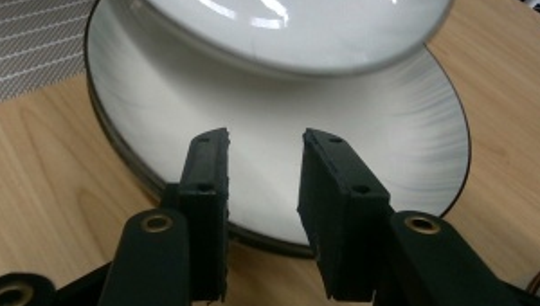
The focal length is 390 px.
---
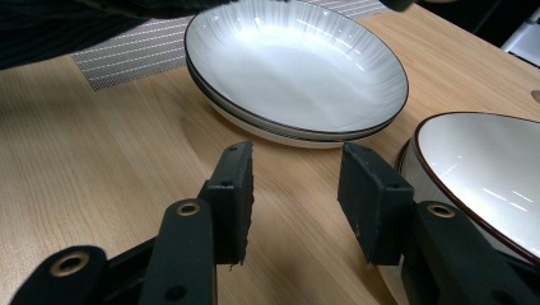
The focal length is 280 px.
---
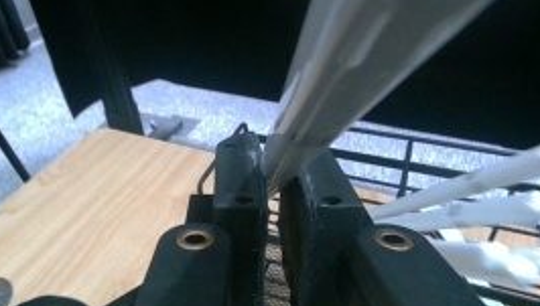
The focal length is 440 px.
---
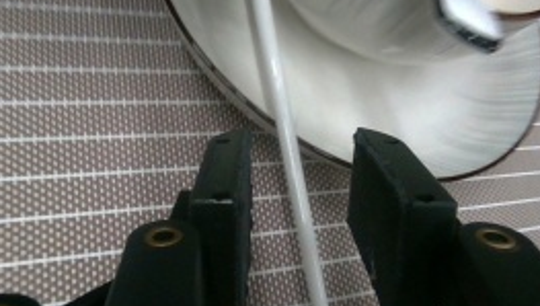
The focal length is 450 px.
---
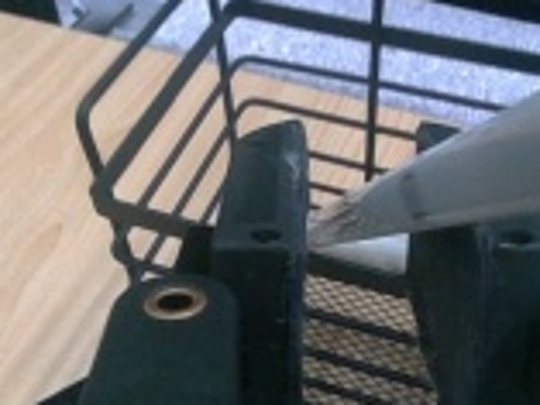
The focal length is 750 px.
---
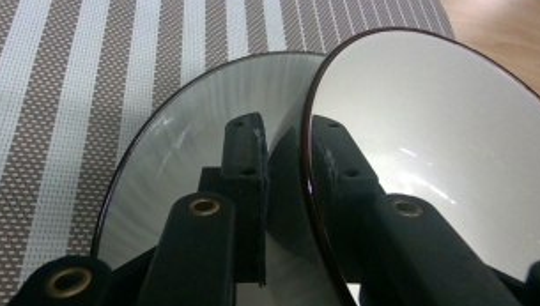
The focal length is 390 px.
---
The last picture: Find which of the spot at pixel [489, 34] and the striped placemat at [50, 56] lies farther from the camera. The spot at pixel [489, 34].
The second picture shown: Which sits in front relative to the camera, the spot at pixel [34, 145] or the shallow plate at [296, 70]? The spot at pixel [34, 145].
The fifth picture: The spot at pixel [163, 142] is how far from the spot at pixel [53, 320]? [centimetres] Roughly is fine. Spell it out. Eleven centimetres.
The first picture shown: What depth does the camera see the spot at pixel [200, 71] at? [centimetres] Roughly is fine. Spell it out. Twenty centimetres.
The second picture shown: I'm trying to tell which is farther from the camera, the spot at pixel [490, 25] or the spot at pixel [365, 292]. The spot at pixel [490, 25].
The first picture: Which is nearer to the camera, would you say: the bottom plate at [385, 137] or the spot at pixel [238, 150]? The spot at pixel [238, 150].
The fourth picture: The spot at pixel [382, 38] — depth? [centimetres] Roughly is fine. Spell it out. Fourteen centimetres.
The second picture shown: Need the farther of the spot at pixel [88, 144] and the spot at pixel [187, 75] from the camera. The spot at pixel [187, 75].
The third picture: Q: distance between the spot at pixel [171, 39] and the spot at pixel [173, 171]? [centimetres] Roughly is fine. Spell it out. One hundred eight centimetres.
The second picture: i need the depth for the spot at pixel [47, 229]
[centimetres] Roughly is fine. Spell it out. Fourteen centimetres.
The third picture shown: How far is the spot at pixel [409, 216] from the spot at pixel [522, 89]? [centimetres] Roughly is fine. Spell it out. One hundred eight centimetres.
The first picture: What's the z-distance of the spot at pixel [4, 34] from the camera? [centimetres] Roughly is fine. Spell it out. Eighteen centimetres.
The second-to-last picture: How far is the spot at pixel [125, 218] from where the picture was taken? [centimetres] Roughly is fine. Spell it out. Seventeen centimetres.
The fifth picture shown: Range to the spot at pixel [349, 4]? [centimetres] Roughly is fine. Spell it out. One hundred forty centimetres.
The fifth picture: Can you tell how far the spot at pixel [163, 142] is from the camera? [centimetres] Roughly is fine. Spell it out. Thirty-seven centimetres.
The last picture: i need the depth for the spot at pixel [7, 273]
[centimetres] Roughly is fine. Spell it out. Eleven centimetres.
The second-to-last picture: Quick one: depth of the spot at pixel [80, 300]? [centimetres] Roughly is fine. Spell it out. Thirty-one centimetres.
